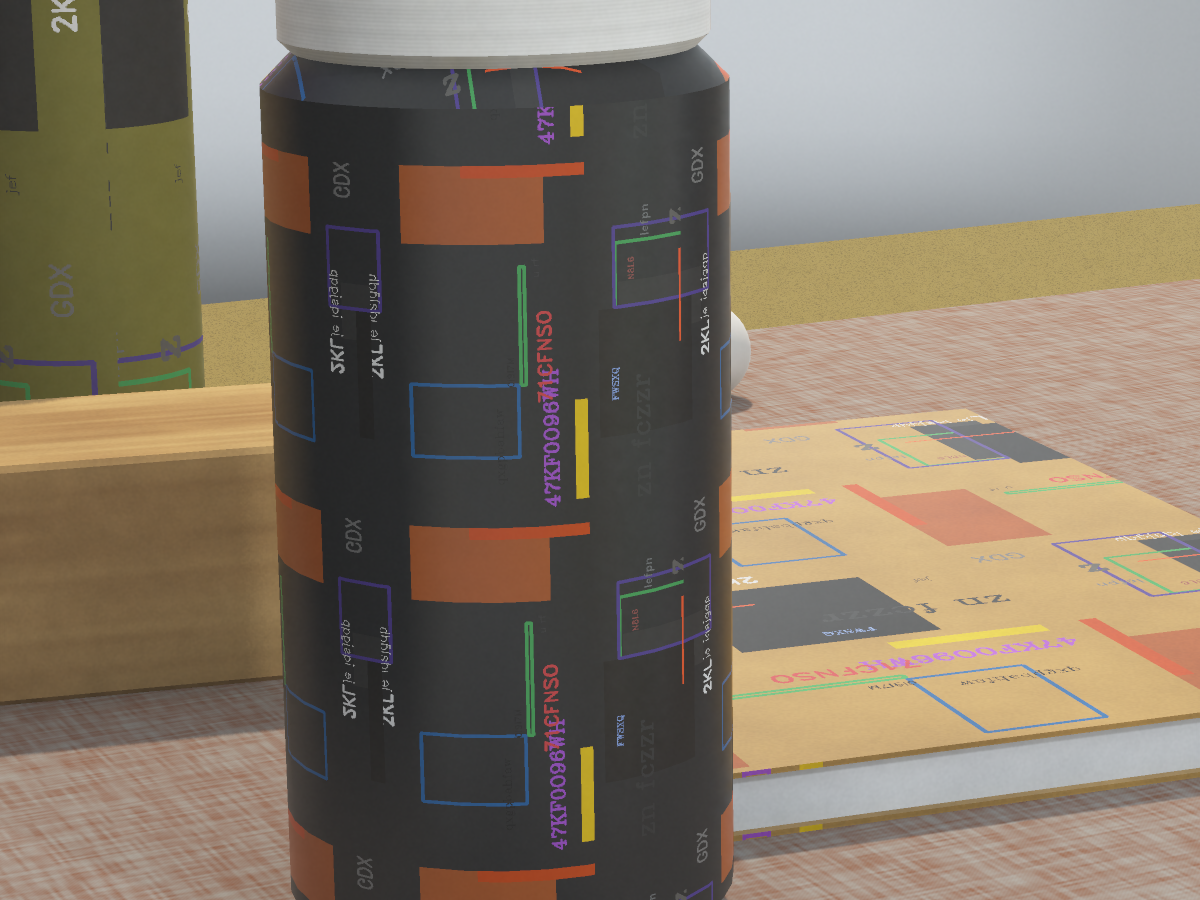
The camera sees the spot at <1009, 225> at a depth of 592.3 cm.
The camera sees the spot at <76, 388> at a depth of 70.1 cm.
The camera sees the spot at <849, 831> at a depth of 53.3 cm.
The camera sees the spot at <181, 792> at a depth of 55.7 cm.
